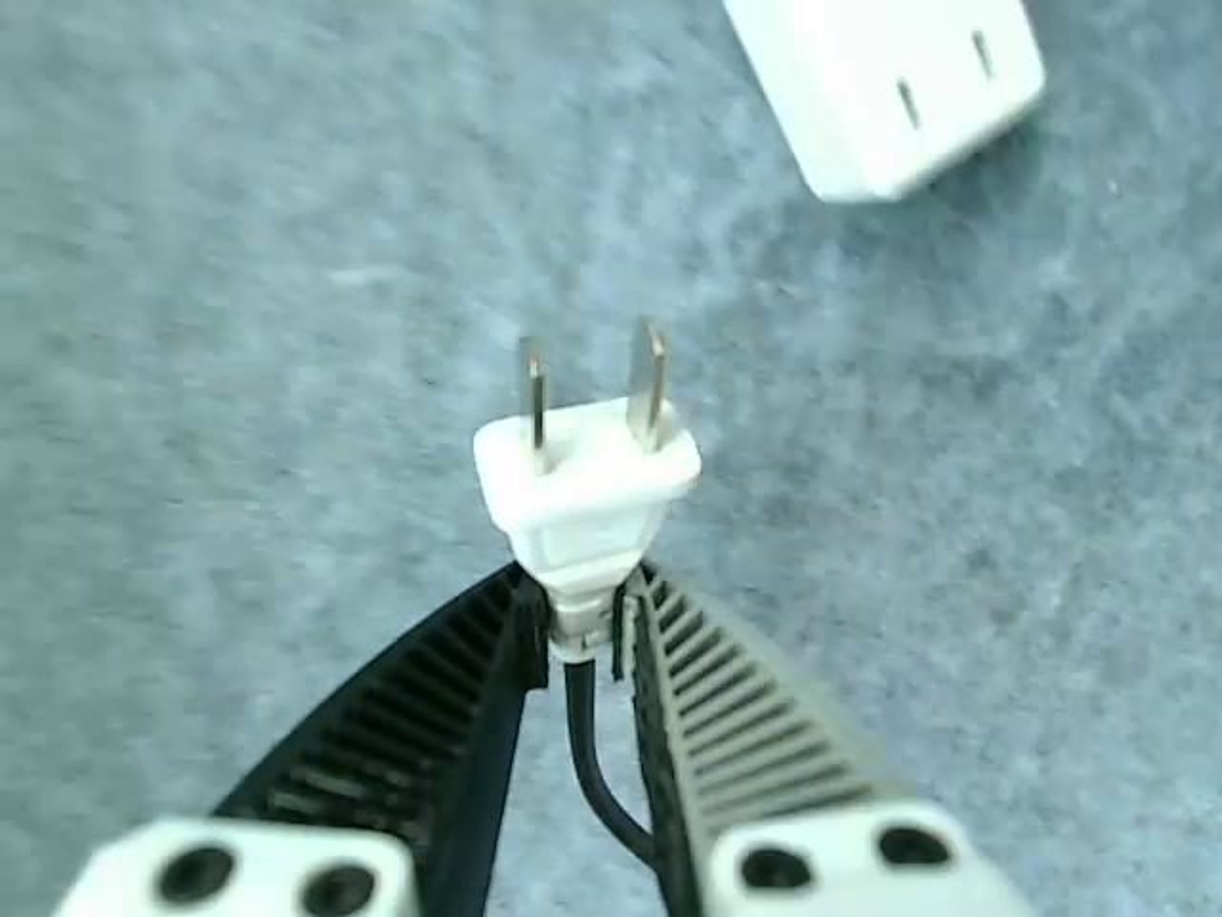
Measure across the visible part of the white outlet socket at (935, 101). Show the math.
Actual span ~ 3.6 cm
Edges: (768, 101), (1037, 101)
Span in pixels = 1037 - 768 = 269 px
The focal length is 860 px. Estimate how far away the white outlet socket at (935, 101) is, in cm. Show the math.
Depth = focal length * actual span / span in pixels = 860 * 3.6 / 269 = 11.5 cm
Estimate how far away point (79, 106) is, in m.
0.136
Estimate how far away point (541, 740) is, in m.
0.193
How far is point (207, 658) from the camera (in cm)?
19.0
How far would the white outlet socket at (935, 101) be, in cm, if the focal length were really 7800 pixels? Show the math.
Depth = focal length * actual span / span in pixels = 7800 * 3.6 / 269 = 104.4 cm
